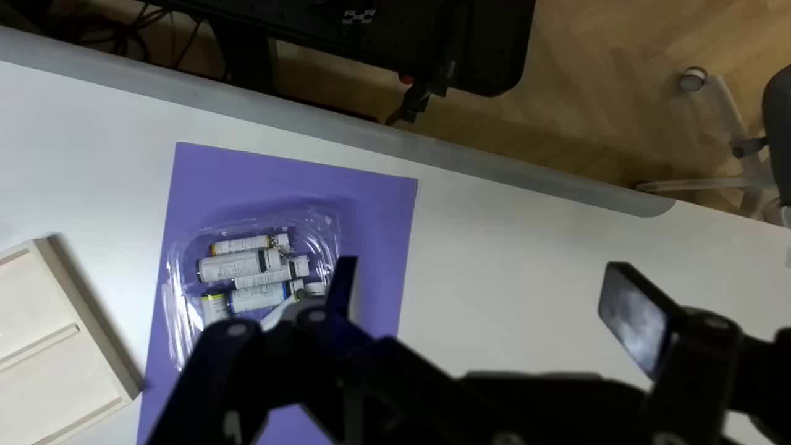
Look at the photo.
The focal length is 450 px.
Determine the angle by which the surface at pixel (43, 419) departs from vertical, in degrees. 90
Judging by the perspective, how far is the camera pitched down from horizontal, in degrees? 76
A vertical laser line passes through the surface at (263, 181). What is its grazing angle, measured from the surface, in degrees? 89
